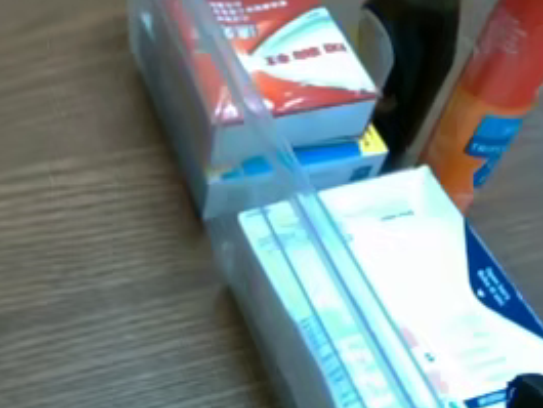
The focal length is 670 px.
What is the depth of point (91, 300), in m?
0.258
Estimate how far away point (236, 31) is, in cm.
28.0
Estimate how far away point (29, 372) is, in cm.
23.6
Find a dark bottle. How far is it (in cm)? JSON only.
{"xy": [408, 27], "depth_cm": 26.9}
